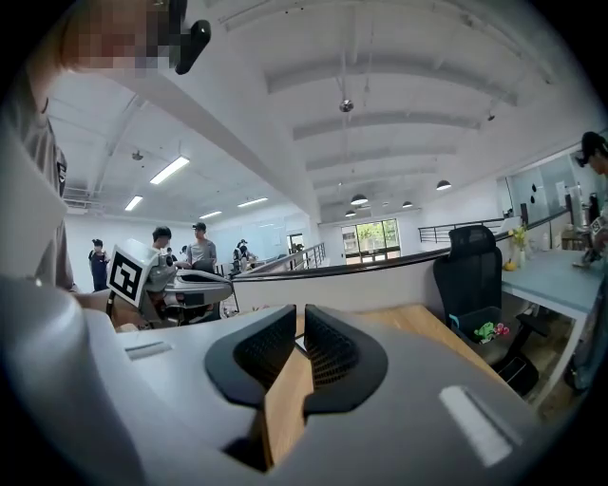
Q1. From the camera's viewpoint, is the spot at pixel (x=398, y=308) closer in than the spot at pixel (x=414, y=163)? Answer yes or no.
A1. Yes.

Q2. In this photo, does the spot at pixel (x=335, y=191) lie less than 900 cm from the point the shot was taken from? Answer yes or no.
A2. Yes.

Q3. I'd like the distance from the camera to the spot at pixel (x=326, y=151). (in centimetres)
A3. In this image, the depth of the spot at pixel (x=326, y=151) is roughly 384 cm.

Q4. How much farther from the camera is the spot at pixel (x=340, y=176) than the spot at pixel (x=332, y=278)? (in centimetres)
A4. The extra depth of the spot at pixel (x=340, y=176) over the spot at pixel (x=332, y=278) is 436 cm.

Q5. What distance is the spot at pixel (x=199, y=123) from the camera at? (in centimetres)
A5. The spot at pixel (x=199, y=123) sits 76 cm from the camera.

